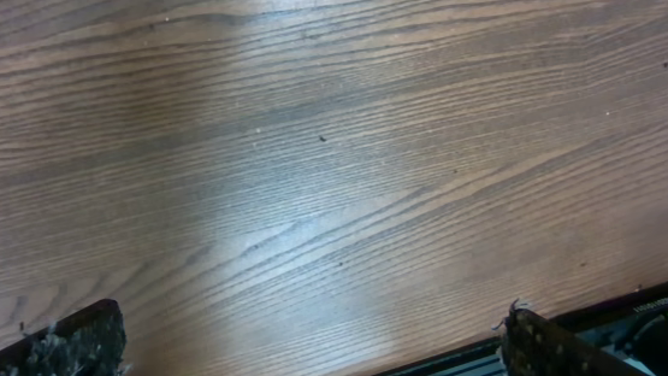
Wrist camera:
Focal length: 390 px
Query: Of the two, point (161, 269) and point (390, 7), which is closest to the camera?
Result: point (390, 7)
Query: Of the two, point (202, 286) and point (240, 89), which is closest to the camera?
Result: point (240, 89)
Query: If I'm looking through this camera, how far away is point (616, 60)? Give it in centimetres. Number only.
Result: 31
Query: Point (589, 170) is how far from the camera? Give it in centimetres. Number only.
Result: 35
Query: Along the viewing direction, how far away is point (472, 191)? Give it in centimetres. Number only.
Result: 33
